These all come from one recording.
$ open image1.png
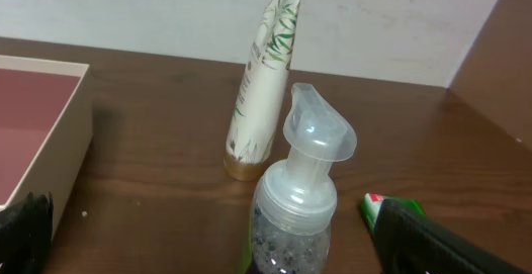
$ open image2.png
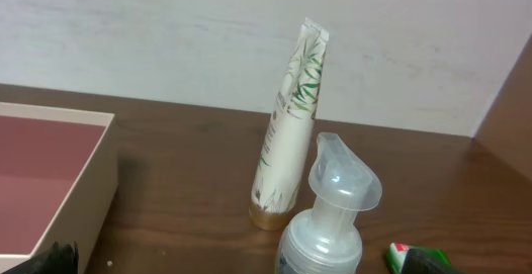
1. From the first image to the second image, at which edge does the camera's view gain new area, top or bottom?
Top.
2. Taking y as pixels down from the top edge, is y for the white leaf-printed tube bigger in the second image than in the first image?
Yes.
